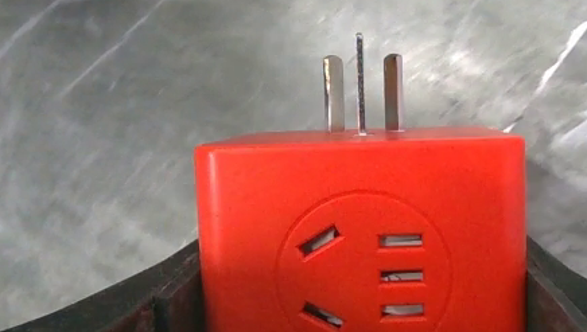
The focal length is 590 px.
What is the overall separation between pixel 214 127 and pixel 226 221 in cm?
11.3

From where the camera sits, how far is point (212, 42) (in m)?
0.213

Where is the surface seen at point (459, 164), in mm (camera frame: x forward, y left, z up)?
(97, -29, 0)

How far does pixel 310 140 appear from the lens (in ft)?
0.368

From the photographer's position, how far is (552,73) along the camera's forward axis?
17.0cm

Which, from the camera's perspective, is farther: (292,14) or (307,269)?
(292,14)

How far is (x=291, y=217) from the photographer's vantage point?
4.03 inches

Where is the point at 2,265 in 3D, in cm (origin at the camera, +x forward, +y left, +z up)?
(25.0, 11.2, -3.9)

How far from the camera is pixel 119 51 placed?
22.7 centimetres

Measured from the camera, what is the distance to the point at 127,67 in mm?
226

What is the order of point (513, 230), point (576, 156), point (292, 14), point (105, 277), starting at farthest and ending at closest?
point (105, 277) → point (292, 14) → point (576, 156) → point (513, 230)

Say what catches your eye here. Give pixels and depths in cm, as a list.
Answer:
- red plug (361,297): 10.1 cm

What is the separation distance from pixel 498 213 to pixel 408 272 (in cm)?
1.9

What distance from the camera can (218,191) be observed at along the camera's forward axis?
105mm

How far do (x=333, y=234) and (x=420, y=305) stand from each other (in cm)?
2.0

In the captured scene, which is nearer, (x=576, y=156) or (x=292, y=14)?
(x=576, y=156)

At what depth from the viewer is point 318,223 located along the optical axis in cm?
10.2

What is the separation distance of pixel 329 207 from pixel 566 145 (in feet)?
0.340
